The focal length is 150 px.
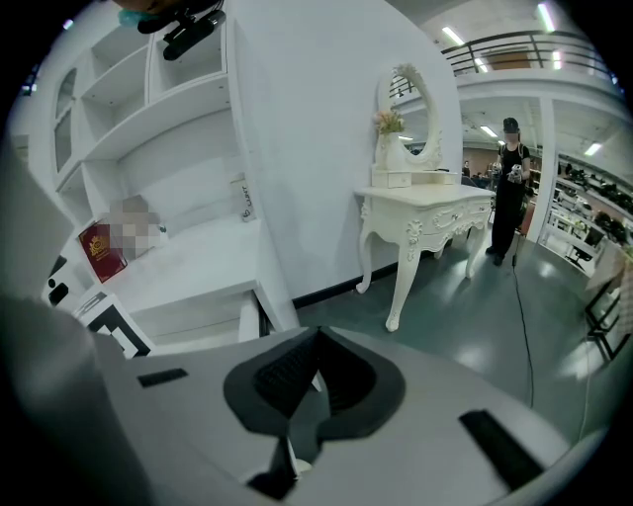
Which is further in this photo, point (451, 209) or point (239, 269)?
point (451, 209)

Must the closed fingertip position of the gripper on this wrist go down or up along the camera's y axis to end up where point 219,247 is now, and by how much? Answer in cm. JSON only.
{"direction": "up", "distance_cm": 6.4}

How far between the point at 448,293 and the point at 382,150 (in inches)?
46.97

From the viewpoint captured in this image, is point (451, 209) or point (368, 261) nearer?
point (451, 209)

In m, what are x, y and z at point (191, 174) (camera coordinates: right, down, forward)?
(-0.607, -0.368, 0.527)

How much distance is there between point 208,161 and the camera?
53.5 centimetres

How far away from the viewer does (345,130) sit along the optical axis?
2.209 feet

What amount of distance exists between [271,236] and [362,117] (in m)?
0.865

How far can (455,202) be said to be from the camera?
509 mm

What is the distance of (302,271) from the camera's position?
3.187ft

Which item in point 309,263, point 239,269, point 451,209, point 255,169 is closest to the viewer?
point 239,269

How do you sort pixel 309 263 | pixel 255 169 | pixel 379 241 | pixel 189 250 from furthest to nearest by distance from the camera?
pixel 379 241, pixel 309 263, pixel 255 169, pixel 189 250

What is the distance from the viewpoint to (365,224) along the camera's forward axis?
2.839 feet

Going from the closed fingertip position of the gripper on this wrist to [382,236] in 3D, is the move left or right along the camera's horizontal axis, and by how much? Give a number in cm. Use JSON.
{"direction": "right", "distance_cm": 34.3}

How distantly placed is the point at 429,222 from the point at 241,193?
0.752 meters

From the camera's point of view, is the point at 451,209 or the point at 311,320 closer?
the point at 451,209

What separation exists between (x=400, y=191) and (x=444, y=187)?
43.4 centimetres

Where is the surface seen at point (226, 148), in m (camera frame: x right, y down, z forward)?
(-0.433, -0.479, 0.540)

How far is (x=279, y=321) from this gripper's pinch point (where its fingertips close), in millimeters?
172

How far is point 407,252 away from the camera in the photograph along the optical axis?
0.586m

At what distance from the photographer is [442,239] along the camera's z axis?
1.931 ft

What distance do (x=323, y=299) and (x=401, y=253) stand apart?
72.2 centimetres

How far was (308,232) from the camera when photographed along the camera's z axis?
2.862 feet

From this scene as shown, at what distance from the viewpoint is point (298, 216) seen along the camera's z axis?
0.812 metres

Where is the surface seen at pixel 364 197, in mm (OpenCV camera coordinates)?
(277, -342, 873)

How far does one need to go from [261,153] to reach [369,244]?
2.624ft

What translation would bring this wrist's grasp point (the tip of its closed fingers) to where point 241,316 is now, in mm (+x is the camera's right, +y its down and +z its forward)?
(-111, 45, 95)
